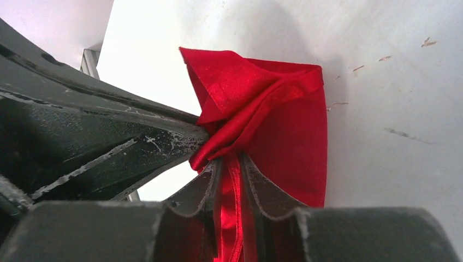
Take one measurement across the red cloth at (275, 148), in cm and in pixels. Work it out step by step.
True span: about 7.1 cm
Endpoints: (192, 156), (326, 144)
Span in the image = sqrt((326 - 192)^2 + (156 - 144)^2) = 135 px
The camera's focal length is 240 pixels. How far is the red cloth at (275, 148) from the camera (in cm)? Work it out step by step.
Depth = focal length * true span / span in the image = 240 * 7.1 / 135 = 12.6 cm
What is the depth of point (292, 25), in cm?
13.8
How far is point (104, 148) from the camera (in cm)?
10.7
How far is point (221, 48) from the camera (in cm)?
18.2
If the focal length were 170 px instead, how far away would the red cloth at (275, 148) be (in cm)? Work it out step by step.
Depth = focal length * true span / span in the image = 170 * 7.1 / 135 = 8.9 cm
